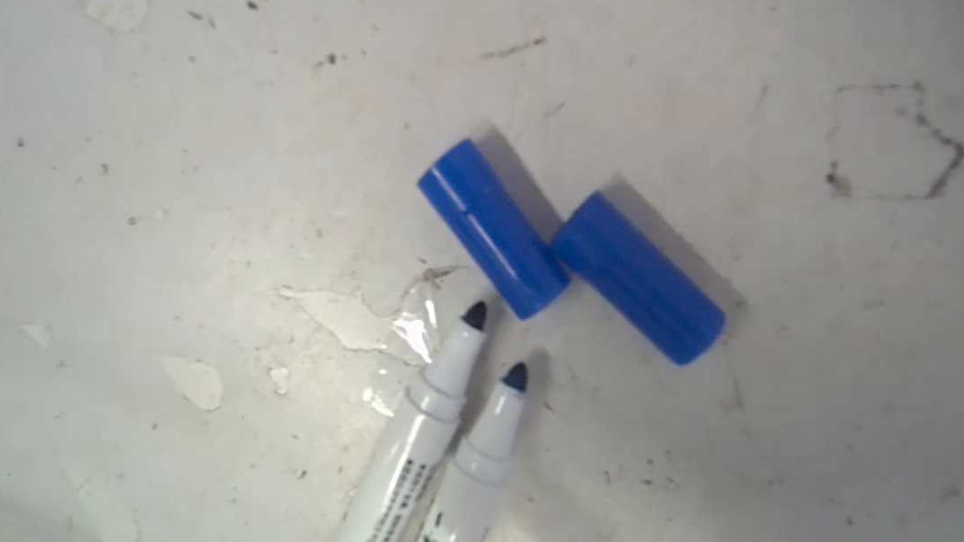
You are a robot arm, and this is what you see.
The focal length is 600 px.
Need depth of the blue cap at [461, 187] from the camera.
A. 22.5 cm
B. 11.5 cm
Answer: B. 11.5 cm
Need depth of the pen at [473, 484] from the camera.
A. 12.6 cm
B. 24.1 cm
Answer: A. 12.6 cm
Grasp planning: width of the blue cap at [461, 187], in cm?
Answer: 1.3 cm
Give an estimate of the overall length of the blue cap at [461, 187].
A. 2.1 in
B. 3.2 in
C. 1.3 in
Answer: C. 1.3 in
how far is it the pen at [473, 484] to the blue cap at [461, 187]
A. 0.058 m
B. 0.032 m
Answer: A. 0.058 m
